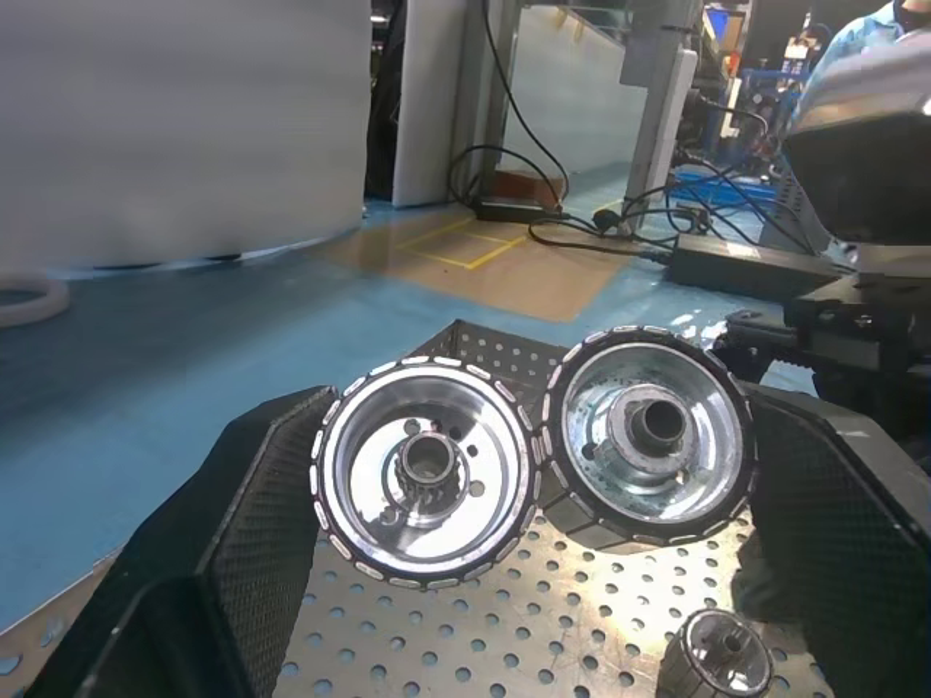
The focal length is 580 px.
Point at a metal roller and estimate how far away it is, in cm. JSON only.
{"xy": [425, 468], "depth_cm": 8.9}
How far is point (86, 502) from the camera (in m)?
0.272
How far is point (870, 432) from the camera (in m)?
0.074
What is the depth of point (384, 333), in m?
0.483
